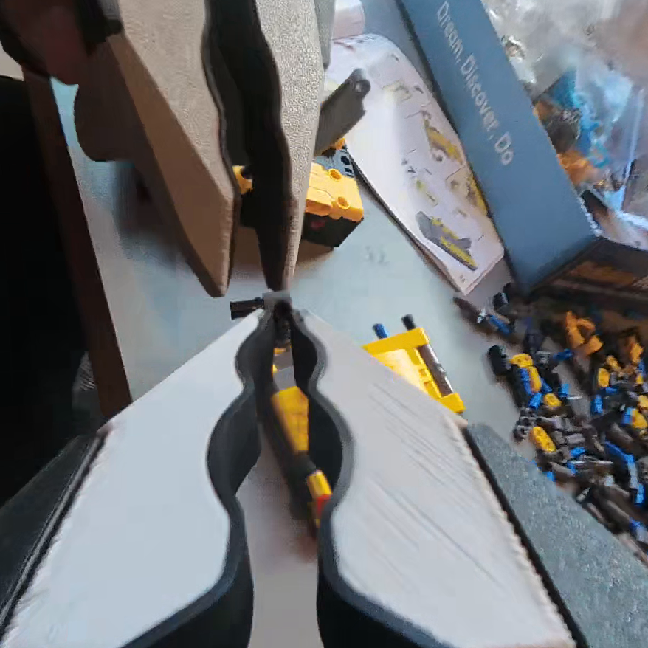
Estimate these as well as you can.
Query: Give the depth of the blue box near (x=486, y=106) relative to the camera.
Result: 16.8 in
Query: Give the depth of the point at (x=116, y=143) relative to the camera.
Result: 6.7 in
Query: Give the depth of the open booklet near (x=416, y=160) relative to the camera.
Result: 15.5 in
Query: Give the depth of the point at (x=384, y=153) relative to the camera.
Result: 14.7 in
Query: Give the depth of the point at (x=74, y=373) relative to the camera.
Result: 12.7 in
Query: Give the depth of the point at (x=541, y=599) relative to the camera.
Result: 2.7 in
